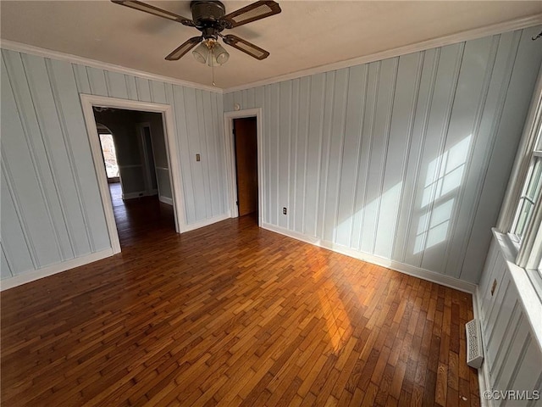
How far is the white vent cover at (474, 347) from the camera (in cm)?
160.6
